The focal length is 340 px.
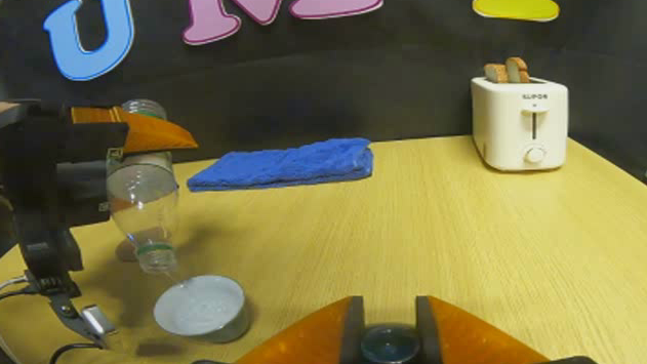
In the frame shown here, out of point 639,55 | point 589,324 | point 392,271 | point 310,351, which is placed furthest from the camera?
point 639,55

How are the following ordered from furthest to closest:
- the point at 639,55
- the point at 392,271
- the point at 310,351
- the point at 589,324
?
the point at 639,55 → the point at 392,271 → the point at 589,324 → the point at 310,351

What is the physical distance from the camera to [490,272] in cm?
26.8

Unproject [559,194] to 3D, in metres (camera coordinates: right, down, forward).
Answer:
(0.317, 0.020, 0.360)

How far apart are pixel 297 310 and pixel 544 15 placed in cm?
66.2

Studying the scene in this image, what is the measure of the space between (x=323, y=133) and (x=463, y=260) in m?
0.462

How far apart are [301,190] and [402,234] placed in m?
0.238

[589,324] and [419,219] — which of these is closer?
[589,324]

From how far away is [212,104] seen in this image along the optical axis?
2.182 ft

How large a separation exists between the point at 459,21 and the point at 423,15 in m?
0.067

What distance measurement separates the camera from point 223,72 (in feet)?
2.013

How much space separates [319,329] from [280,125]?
0.609 metres

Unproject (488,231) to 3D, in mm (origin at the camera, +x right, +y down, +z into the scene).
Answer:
(184, 64, 331)

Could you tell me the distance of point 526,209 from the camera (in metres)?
0.350

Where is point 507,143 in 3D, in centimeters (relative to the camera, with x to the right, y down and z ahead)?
(26.8, -6.7, 42.3)

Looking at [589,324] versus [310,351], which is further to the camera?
[589,324]

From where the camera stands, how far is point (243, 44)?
1.868ft

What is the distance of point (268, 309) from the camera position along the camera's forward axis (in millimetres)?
291

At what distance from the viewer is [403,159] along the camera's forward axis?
1.975 feet

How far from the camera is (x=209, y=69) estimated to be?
609 millimetres

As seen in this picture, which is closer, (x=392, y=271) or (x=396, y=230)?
(x=392, y=271)

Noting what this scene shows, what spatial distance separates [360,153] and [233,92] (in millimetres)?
302

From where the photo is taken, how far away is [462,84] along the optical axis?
1.868ft
